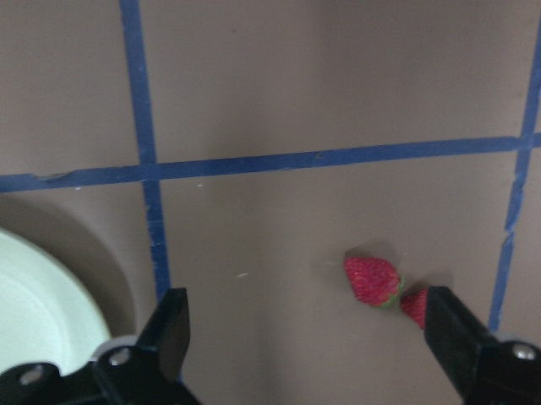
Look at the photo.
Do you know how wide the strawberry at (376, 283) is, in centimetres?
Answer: 3.2 centimetres
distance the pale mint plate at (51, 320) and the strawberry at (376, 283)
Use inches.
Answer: It's about 7.7 inches.
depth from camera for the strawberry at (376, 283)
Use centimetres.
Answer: Looks like 24.2 centimetres.
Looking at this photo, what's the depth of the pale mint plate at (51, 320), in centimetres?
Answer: Roughly 23.6 centimetres from the viewpoint.
